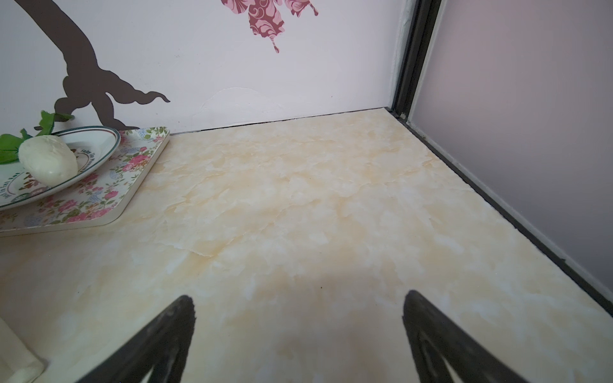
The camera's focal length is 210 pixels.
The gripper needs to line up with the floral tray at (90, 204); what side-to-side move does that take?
Just about 27.7cm left.
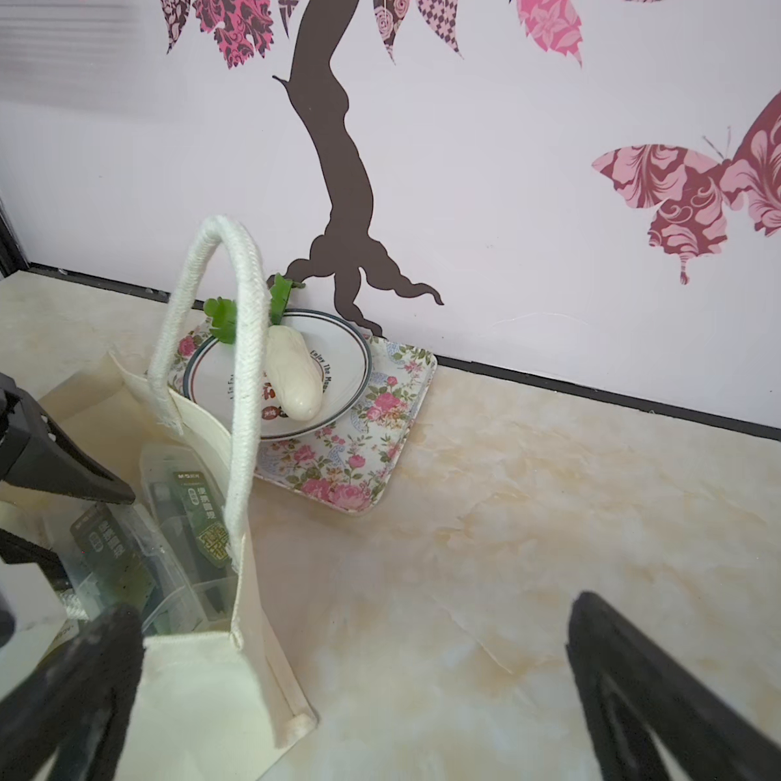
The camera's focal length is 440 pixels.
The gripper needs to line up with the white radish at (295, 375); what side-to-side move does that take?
Just about 6.2cm left.
